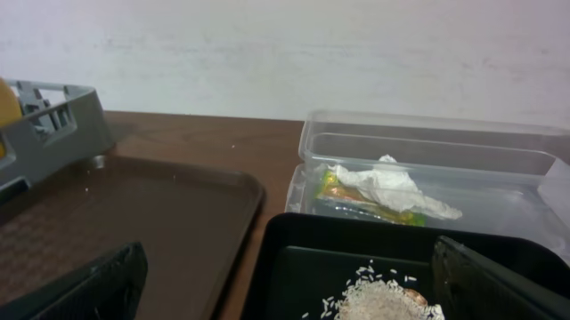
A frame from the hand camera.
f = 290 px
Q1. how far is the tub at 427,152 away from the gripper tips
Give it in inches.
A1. 14.0 in.

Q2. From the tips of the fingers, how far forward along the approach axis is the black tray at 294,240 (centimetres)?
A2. 17.7 cm.

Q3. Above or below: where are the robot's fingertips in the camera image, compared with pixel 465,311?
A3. Above.

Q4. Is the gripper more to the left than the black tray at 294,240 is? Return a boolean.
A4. True

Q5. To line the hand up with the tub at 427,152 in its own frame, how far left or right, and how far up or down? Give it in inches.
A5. 7.7 in to the right / 3.2 in down.

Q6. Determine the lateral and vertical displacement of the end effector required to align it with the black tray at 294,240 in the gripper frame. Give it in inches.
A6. 0.5 in to the right / 5.5 in down.

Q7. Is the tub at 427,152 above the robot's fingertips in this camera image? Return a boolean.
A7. True.

